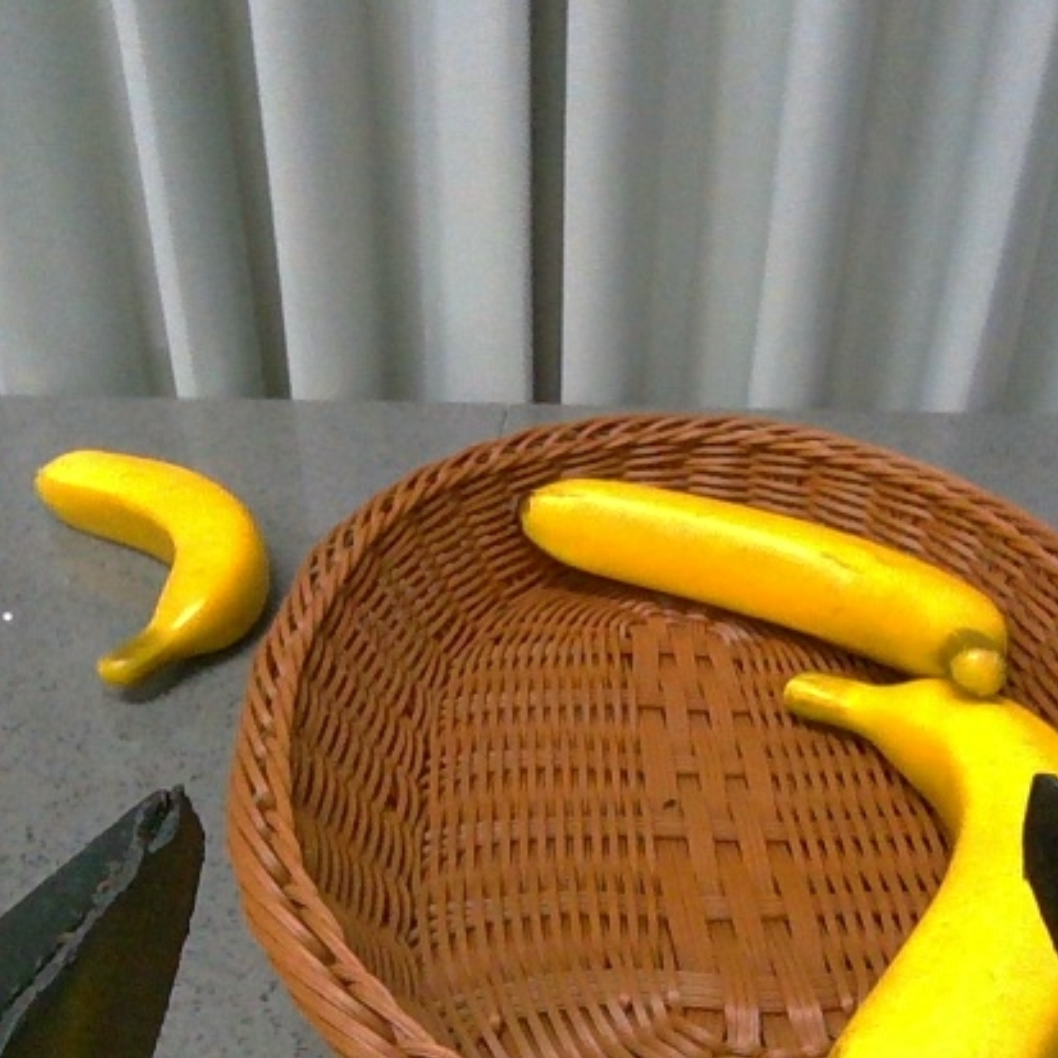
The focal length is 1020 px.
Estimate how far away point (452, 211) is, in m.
0.597
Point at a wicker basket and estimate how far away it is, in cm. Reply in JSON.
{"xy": [580, 897], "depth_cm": 27.9}
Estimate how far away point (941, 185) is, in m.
0.582
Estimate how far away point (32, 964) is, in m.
0.072
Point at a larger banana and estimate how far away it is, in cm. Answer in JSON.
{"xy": [808, 577], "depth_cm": 36.1}
